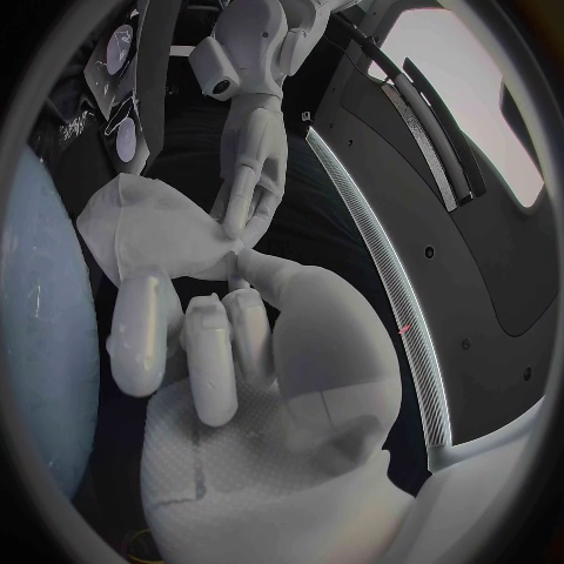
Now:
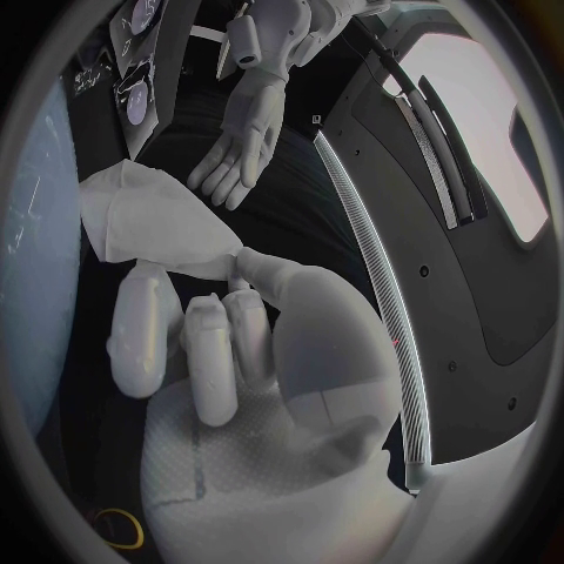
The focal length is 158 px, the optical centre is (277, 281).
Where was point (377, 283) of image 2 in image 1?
[383, 270]
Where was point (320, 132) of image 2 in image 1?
[311, 128]
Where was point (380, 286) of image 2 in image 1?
[385, 272]
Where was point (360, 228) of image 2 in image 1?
[360, 218]
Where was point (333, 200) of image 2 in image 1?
[331, 194]
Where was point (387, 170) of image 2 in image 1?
[381, 156]
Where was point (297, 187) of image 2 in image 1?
[294, 188]
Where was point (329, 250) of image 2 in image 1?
[332, 246]
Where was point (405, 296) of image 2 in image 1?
[412, 279]
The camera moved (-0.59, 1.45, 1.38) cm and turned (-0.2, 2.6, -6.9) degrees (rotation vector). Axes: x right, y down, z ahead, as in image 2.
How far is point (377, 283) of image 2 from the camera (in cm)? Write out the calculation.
In image 1: (383, 270)
Lens distortion: too large to triangulate
Depth ≈ 124.1 cm
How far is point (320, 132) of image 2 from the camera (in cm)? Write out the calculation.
In image 1: (311, 128)
Lens distortion: too large to triangulate
Depth ≈ 203.0 cm
